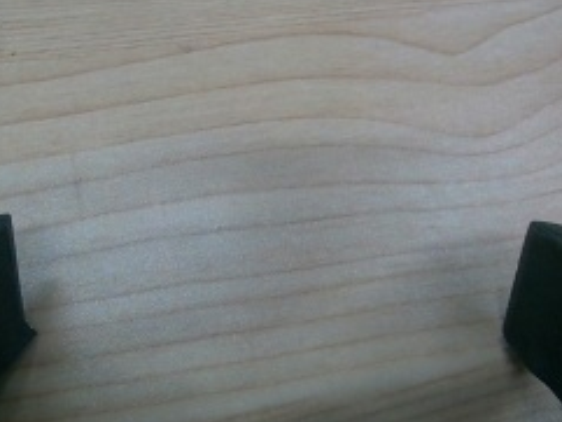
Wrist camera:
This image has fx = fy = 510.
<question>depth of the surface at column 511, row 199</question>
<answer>118mm.</answer>
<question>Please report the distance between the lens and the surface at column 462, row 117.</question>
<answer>127mm.</answer>
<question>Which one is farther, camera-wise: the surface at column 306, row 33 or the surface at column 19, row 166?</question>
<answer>The surface at column 306, row 33.</answer>
